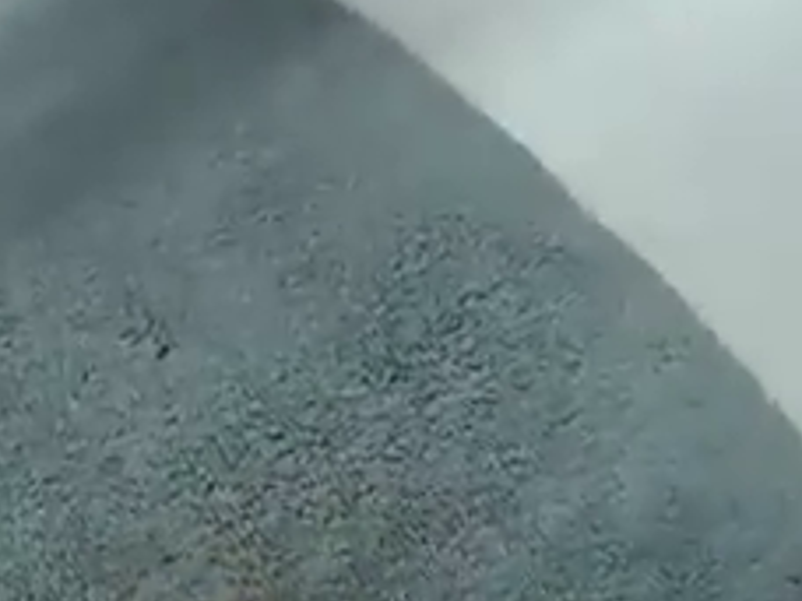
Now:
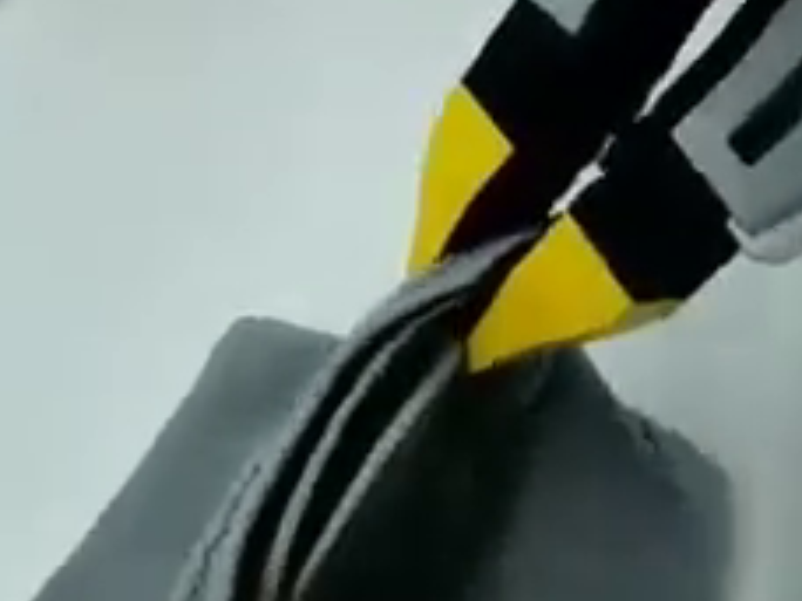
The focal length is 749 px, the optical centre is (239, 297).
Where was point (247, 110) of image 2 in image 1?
out of view
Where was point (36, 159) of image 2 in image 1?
out of view
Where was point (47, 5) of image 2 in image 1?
out of view
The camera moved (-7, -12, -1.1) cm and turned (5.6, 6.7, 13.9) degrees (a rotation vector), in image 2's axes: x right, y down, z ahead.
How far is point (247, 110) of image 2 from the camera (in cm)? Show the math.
Same point in image 1: out of view, so can't triangulate
Depth by eye ≈ 37.1 cm
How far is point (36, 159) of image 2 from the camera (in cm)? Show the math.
Same point in image 1: out of view, so can't triangulate
Depth by eye ≈ 37.9 cm
